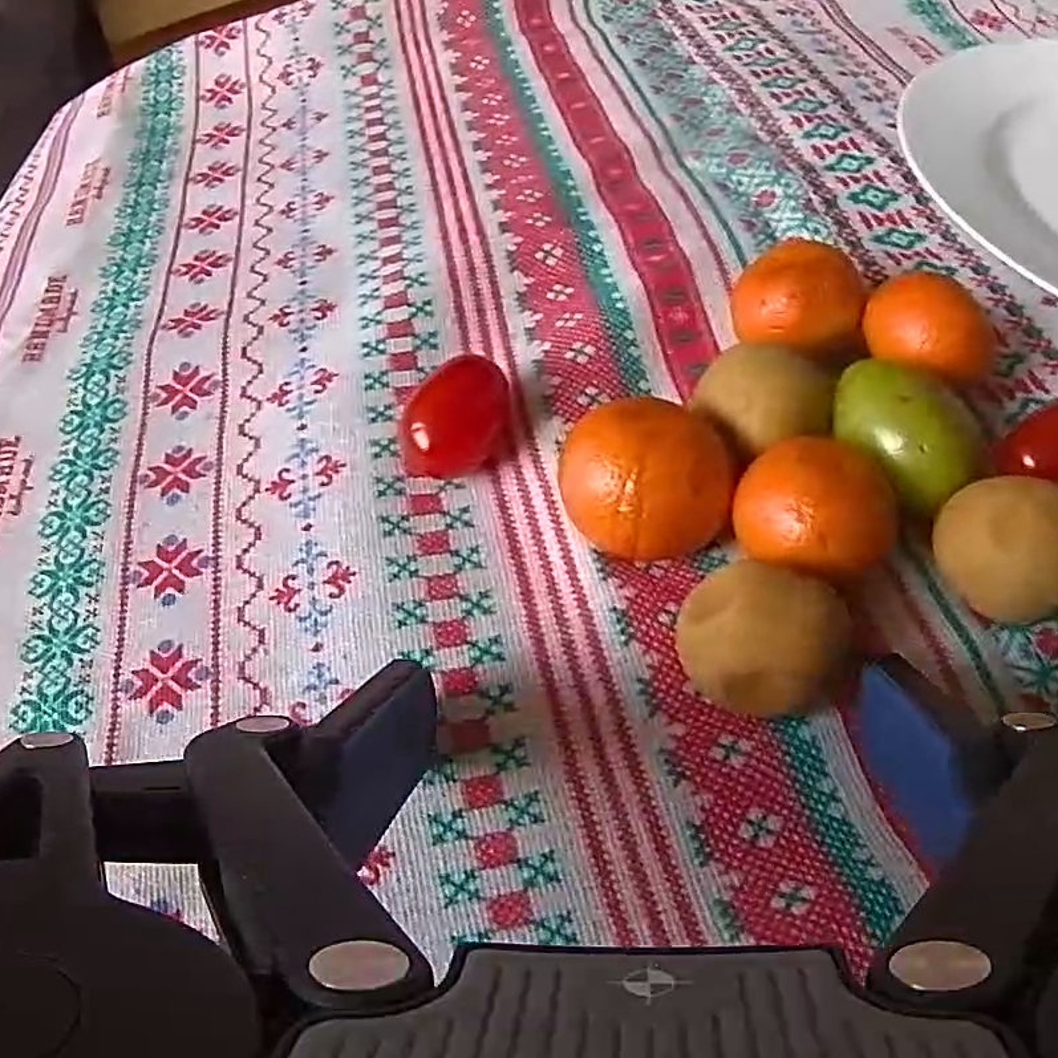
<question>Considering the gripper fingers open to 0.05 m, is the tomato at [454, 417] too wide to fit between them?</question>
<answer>no</answer>
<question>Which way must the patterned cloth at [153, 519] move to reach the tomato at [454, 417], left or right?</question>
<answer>right</answer>
